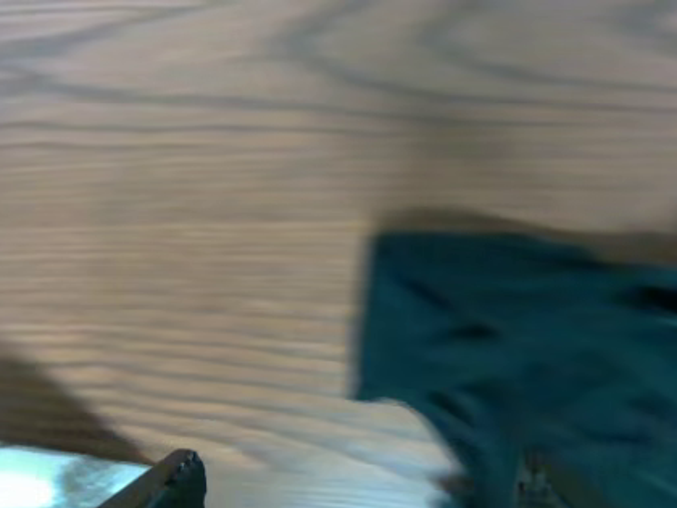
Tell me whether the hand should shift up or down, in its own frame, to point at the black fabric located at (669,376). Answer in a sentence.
Move the gripper down.
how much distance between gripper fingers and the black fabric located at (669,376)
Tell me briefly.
Close to 231 mm.
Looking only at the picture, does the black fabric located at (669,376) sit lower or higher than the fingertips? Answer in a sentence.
In the picture, the black fabric located at (669,376) appears higher than the fingertips.
